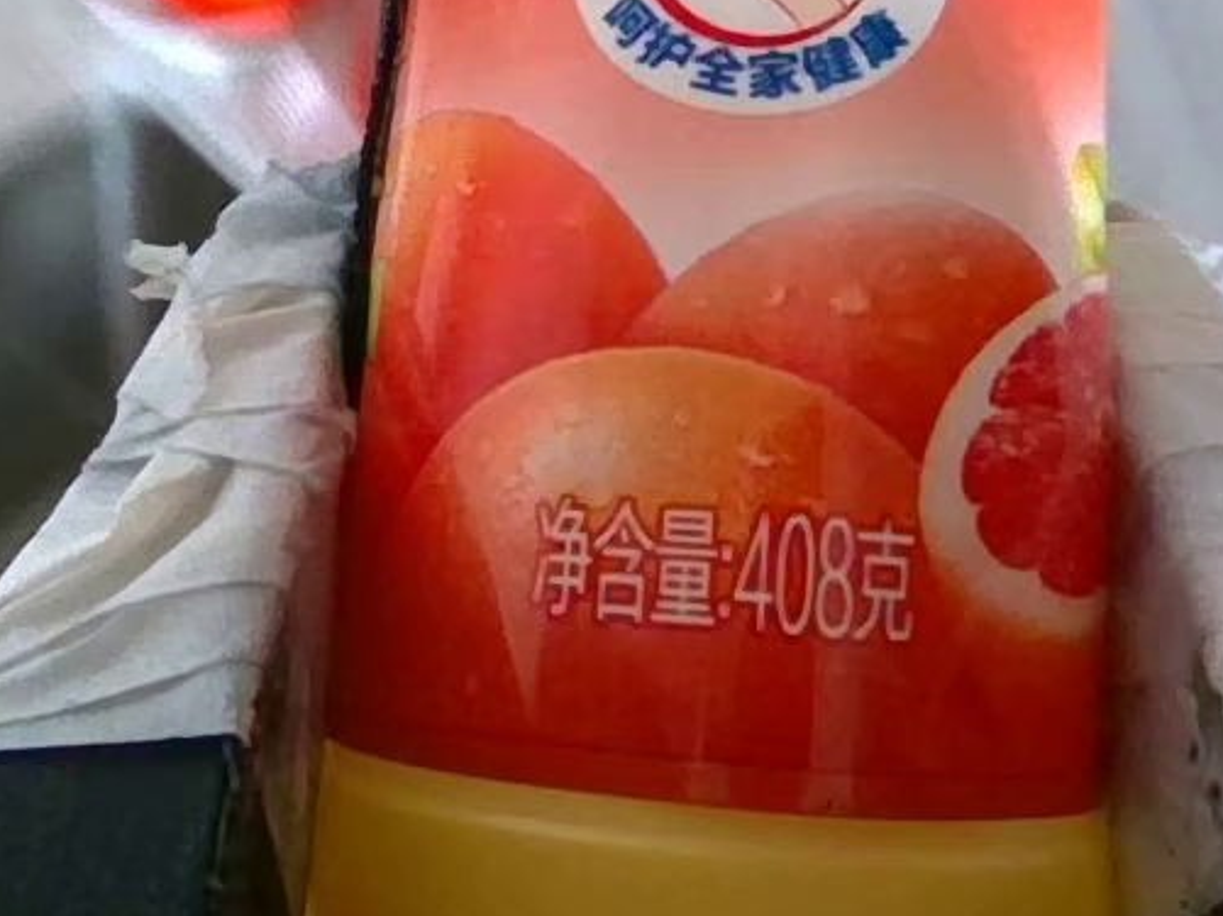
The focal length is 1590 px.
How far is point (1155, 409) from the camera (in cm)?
11.0
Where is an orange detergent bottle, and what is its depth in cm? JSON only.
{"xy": [735, 489], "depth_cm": 9.7}
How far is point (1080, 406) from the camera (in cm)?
10.4
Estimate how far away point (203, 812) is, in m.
0.083
